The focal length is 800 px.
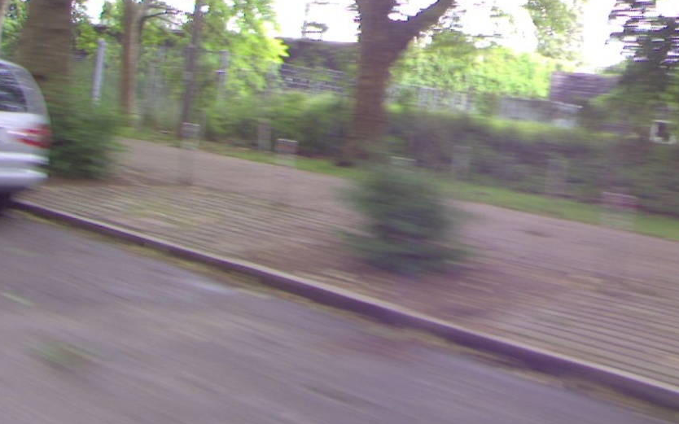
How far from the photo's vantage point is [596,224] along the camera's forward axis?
41.8ft

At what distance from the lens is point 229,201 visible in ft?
39.6

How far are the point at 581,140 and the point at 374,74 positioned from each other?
17.7 feet

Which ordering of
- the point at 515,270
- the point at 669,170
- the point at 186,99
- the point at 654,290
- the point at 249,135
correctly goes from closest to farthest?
the point at 654,290 → the point at 515,270 → the point at 669,170 → the point at 186,99 → the point at 249,135

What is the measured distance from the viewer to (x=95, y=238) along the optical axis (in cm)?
929

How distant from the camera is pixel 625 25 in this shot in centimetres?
2186

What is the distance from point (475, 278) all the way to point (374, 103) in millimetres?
10242

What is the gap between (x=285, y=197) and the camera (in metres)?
12.9

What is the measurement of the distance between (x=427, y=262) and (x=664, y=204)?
27.6 feet

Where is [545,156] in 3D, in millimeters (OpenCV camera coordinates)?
(4993, -1280, 19113)

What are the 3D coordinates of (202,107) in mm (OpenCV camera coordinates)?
(-3651, -2804, 23295)

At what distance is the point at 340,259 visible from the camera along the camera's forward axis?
845cm

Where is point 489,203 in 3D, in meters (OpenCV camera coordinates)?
(2.69, -0.14, 14.32)

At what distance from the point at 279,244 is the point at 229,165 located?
8.19 m

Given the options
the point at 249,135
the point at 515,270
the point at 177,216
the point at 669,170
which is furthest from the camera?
the point at 249,135

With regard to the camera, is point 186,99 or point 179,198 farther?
point 186,99

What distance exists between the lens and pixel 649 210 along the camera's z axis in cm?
1462

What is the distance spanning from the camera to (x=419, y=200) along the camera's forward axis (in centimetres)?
796

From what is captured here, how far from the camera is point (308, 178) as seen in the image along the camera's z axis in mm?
15837

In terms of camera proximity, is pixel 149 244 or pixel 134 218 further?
pixel 134 218

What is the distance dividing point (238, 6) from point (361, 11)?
21327 millimetres

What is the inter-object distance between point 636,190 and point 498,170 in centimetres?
418

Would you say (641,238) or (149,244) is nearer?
(149,244)
